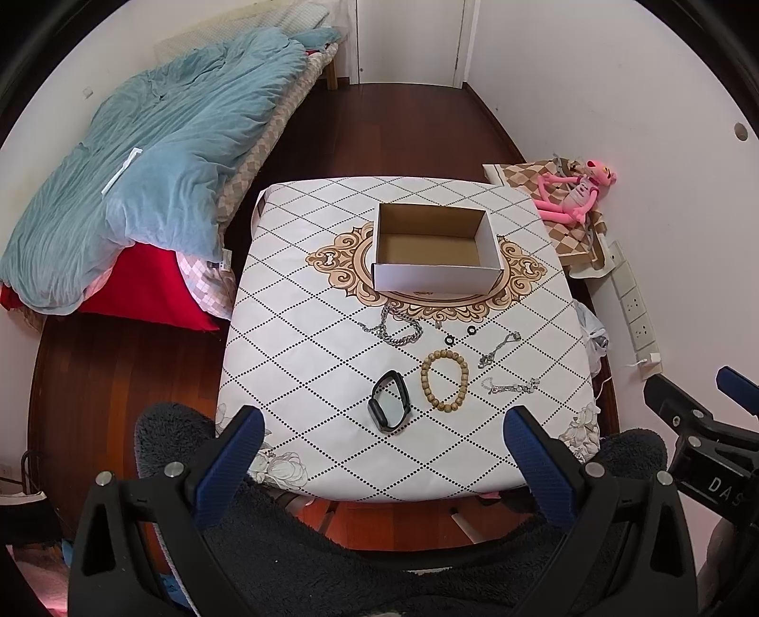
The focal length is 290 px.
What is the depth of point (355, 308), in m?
0.424
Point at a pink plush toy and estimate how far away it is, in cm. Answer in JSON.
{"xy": [573, 209], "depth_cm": 70.2}
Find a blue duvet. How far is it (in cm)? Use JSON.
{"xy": [196, 112], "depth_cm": 54.8}
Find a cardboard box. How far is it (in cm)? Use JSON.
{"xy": [425, 249], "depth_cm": 46.8}
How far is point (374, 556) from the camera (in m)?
0.316
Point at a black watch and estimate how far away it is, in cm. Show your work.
Position in the image: (391, 376)
Edges: (378, 380), (401, 425)
Span in the image = √((401 − 378)² + (425 − 380)²) = 51 px
Actual span ≈ 6.6 cm
Depth = focal length × actual span ÷ span in the image = 290 × 6.6 ÷ 51 = 37.5 cm
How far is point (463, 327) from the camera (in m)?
0.413
